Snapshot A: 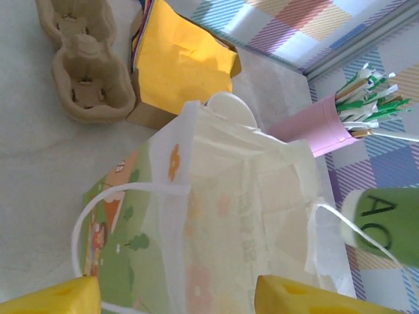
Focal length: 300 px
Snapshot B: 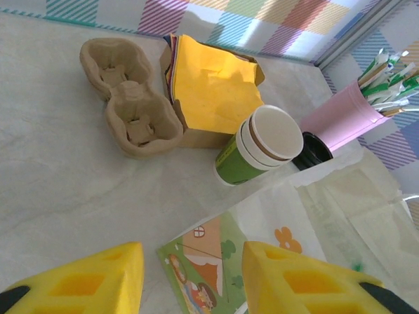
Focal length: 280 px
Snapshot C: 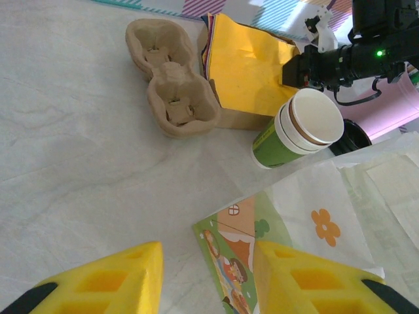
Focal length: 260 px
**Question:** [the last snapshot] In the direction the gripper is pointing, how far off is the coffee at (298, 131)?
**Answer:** 10.2 in.

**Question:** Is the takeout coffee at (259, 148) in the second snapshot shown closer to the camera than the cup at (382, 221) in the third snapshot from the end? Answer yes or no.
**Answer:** No.

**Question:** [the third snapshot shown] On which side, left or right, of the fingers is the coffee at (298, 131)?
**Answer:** Right.

